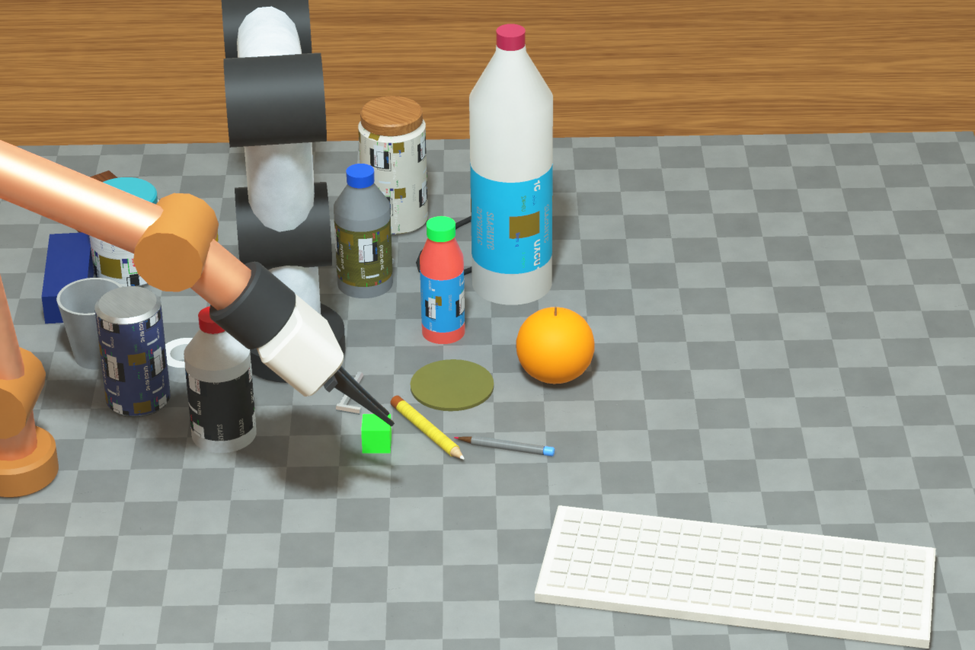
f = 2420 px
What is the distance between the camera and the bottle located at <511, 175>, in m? I'd say 2.54 metres.
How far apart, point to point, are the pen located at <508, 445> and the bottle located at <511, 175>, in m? I'd say 0.31 metres.
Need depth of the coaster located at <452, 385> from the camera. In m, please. I'd say 2.50 metres.
